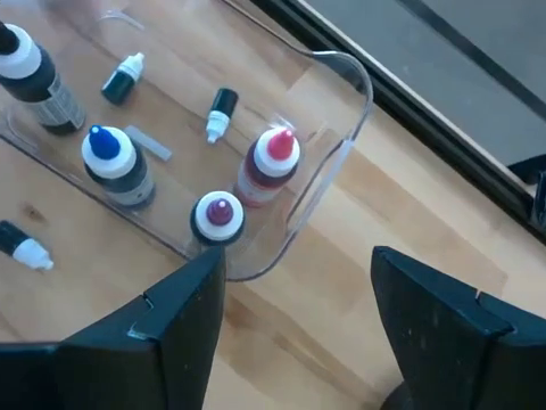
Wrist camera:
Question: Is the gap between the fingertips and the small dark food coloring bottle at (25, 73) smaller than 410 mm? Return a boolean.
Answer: True

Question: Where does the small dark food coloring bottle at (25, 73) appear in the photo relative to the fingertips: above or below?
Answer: Above

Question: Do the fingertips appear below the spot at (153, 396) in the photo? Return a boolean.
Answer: False

